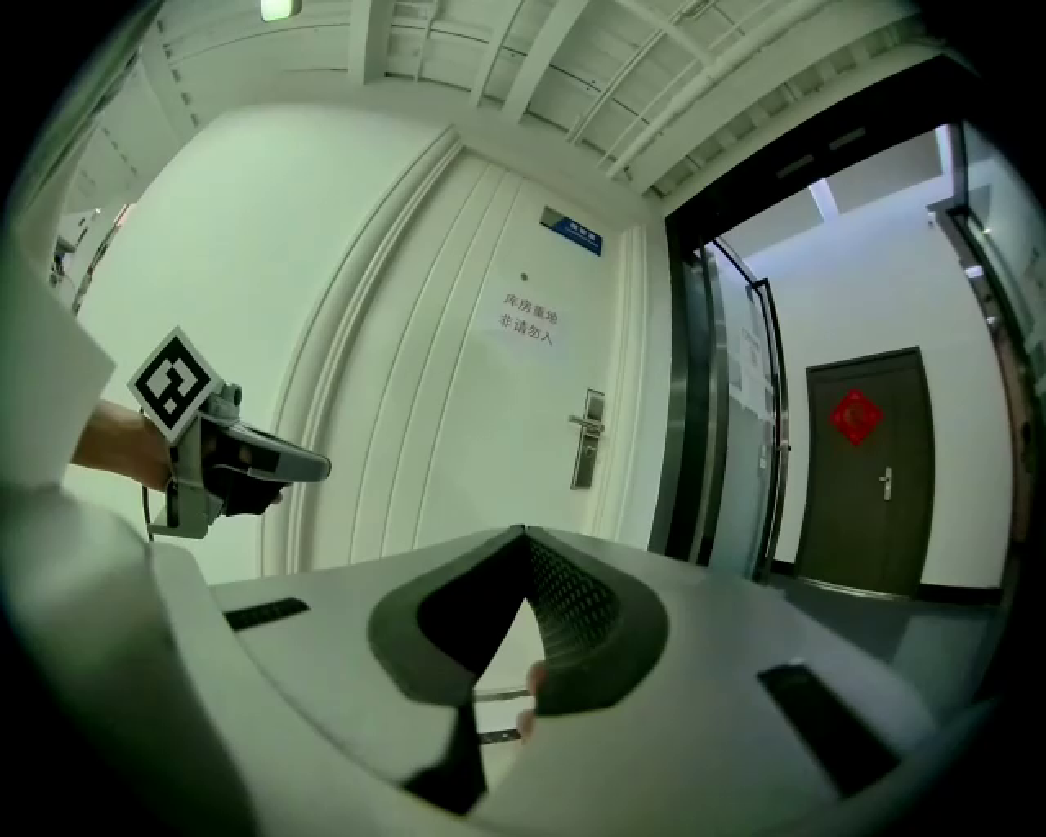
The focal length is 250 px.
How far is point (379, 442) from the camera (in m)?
0.553
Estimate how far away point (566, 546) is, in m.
0.087
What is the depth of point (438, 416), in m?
0.614
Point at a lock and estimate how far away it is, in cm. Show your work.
Location: (589, 438)
Opposite edges: (586, 394), (586, 489)
Size in pixels = 489 - 394 = 95 px
Real size ≈ 30.6 cm
Distance = focal length · real size / size in pixels = 250 · 30.6 / 95 = 80.5 cm
